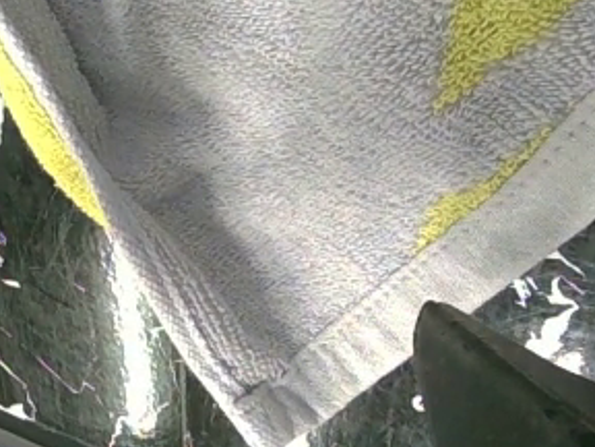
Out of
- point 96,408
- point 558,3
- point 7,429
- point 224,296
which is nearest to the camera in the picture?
point 558,3

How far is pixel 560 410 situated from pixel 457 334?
3.4 centimetres

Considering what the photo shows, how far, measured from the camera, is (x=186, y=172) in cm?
18.7

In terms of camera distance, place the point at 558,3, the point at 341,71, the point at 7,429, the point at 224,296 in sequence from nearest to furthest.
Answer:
the point at 558,3, the point at 341,71, the point at 224,296, the point at 7,429

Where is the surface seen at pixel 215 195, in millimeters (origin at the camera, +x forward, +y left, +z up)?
(188, 19, 6)

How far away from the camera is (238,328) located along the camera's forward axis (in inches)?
7.56

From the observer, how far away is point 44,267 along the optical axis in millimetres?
227

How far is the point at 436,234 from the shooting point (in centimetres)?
17.2

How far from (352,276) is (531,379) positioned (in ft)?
0.27

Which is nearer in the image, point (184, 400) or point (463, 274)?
point (463, 274)

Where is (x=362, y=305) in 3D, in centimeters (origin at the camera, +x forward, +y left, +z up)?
(18.9, -1.5, -1.9)

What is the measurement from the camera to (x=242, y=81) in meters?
0.17

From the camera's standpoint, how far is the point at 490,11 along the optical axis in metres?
0.14

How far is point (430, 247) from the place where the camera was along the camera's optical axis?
175mm

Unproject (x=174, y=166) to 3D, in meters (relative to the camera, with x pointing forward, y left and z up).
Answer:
(0.187, 0.029, 0.013)

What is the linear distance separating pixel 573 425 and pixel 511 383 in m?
0.01

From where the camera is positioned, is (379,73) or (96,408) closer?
(379,73)

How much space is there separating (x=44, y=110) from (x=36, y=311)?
0.310 ft

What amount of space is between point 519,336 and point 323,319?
44 millimetres

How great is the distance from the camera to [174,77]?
0.575 ft

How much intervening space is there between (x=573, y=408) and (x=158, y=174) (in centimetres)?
11.7

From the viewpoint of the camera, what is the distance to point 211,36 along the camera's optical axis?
0.17 metres

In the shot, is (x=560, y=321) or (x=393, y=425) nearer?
(x=560, y=321)
